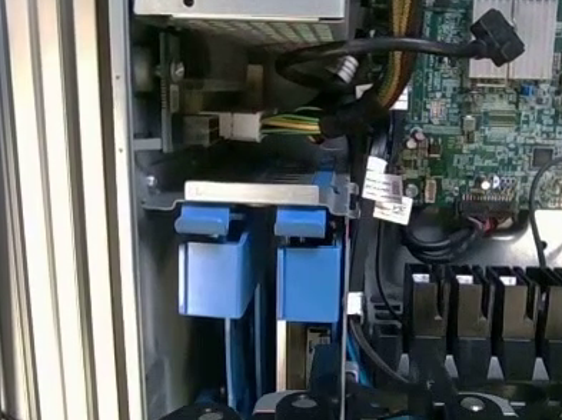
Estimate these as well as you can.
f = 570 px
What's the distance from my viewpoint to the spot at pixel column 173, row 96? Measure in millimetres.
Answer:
204
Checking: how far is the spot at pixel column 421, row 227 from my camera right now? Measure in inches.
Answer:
12.8
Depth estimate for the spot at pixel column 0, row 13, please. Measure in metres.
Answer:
0.351
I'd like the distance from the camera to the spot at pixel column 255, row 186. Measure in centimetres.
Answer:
18.7
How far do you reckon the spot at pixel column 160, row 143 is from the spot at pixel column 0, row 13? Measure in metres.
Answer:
0.220
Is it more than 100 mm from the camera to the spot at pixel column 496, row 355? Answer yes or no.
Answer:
Yes
